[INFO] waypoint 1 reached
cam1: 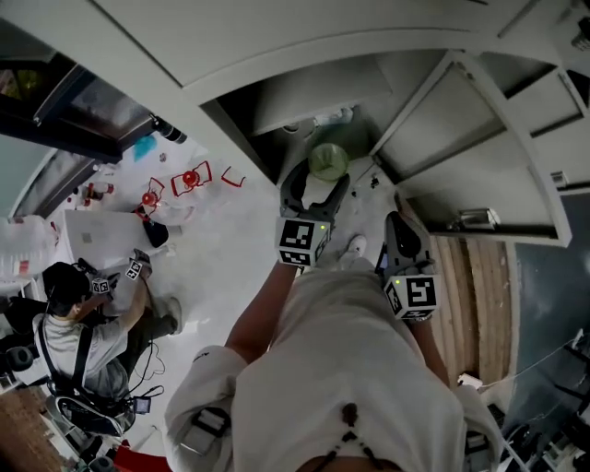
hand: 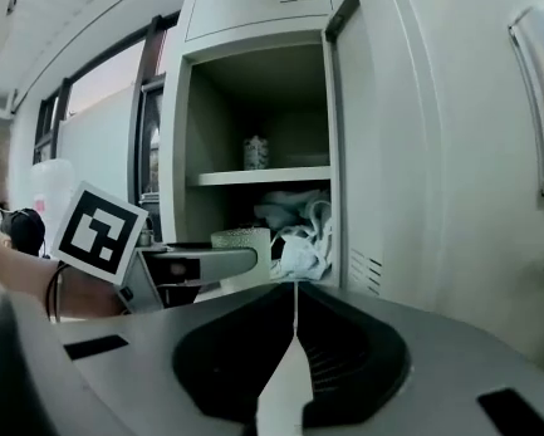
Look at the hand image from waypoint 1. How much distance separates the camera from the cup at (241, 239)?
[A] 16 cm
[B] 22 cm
B
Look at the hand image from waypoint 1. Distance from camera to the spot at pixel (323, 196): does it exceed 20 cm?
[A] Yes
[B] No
A
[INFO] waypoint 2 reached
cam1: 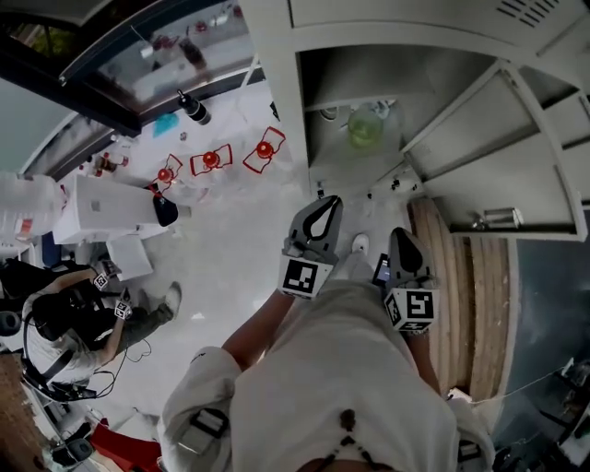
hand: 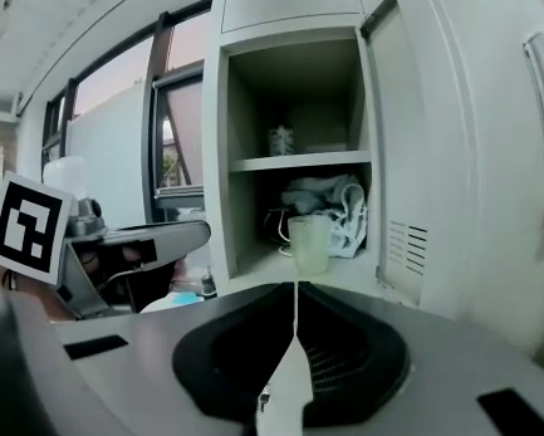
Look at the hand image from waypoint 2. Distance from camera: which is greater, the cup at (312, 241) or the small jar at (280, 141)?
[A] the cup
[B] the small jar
B
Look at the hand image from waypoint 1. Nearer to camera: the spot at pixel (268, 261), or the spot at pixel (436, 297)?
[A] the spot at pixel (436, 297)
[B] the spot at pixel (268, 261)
A
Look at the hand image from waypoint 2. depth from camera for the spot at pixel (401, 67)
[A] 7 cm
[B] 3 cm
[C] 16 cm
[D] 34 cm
C
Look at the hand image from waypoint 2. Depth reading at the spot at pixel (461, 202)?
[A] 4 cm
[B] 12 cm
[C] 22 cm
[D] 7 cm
B
